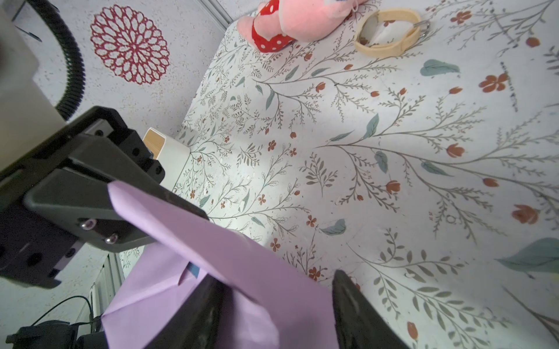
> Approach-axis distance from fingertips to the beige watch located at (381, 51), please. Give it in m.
0.19
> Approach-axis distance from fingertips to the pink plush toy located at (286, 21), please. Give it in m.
0.27
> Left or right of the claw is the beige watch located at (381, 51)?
right
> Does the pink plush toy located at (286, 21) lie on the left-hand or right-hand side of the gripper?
right
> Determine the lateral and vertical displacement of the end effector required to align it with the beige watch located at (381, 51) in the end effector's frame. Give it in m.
right: 0.12, up: 0.10
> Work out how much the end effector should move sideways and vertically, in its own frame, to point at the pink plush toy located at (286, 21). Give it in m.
right: 0.02, up: 0.14
